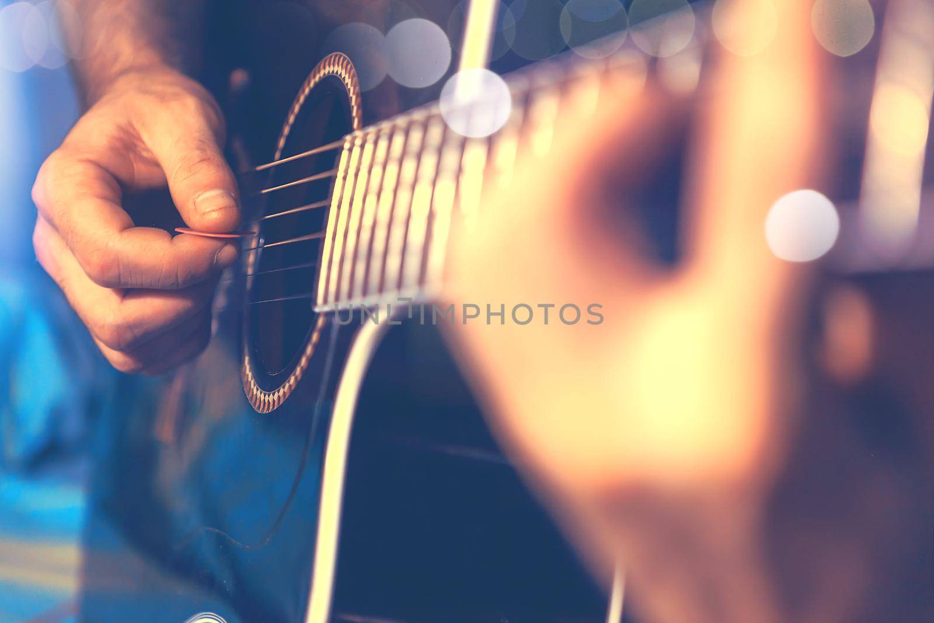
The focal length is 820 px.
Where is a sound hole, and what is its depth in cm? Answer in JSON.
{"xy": [289, 228], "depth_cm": 28.0}
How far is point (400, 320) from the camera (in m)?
0.223
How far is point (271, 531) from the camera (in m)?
0.262
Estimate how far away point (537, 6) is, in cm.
21.8
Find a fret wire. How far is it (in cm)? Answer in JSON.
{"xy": [404, 205], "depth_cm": 21.9}
